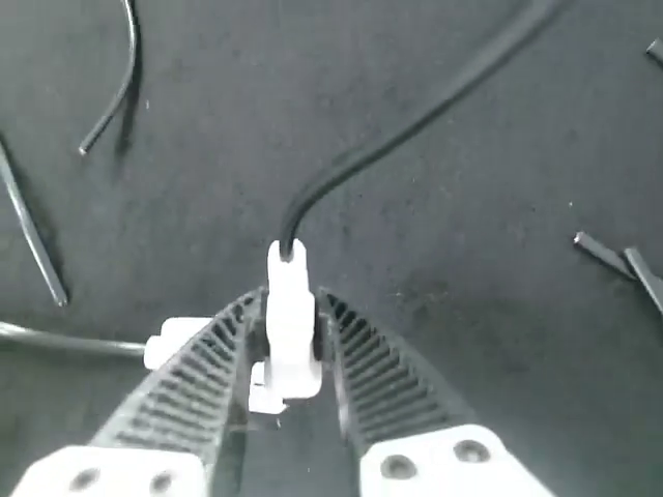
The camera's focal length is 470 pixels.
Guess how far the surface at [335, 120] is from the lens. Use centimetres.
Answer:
19.6
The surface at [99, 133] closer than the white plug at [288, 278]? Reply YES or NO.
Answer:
NO
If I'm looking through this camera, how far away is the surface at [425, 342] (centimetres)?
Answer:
17.9
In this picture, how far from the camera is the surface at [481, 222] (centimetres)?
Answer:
18.4
